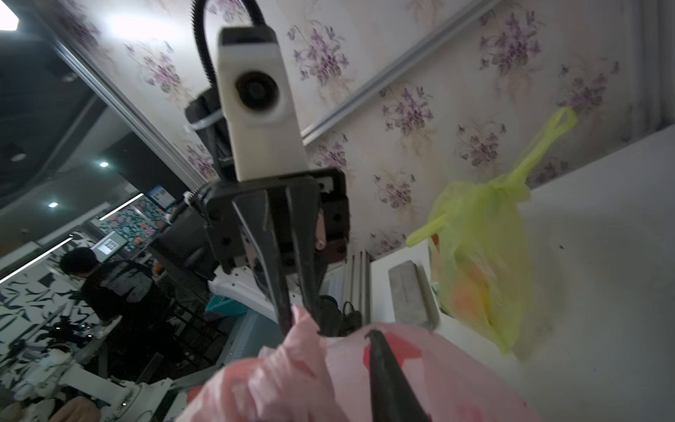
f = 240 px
Report the depth value at the bag at (481, 273). Give it in m.

0.355

How far across, left or right, is the bag at (481, 273) from the jaws, in m?

0.210 to the right

